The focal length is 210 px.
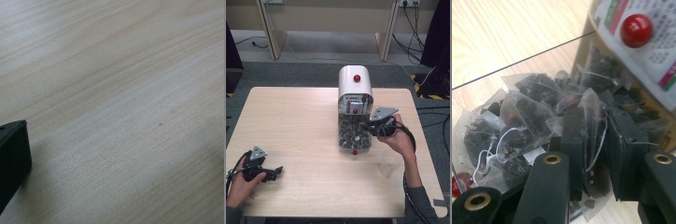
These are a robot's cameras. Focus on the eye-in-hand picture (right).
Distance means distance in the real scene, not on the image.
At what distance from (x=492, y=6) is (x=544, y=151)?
0.255m

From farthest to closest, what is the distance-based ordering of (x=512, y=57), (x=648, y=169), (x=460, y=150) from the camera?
(x=512, y=57) > (x=460, y=150) > (x=648, y=169)

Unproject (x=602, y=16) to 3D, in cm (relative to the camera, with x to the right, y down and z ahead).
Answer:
(2.7, -6.5, 14.3)

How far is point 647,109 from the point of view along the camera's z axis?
176 millimetres

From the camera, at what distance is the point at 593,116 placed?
0.334 feet

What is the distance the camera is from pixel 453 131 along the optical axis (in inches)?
6.16

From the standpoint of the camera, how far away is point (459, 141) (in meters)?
0.157

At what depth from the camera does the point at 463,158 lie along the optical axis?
15.1cm

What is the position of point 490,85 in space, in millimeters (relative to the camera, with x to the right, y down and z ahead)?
(-58, -21, 173)

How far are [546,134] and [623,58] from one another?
0.078m

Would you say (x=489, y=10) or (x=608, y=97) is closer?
(x=608, y=97)

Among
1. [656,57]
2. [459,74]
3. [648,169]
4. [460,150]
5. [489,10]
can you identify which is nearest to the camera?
[648,169]

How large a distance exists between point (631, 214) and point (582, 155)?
0.152 meters

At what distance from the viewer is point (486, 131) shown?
0.172m

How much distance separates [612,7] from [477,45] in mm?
198

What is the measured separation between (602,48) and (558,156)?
127mm

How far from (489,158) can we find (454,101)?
5.0cm

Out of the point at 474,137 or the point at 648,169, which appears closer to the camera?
the point at 648,169

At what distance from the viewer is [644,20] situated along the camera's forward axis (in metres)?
0.107

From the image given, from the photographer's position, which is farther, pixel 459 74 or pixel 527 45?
pixel 527 45

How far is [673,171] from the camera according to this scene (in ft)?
0.203

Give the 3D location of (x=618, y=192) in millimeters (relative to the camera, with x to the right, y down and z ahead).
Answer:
(20, 30, 78)

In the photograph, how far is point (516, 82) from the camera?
17.4 centimetres
